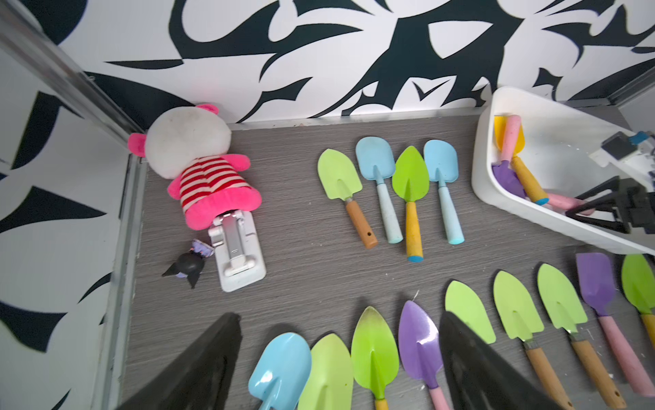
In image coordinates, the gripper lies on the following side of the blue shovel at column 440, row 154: left.
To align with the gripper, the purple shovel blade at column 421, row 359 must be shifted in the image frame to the left.
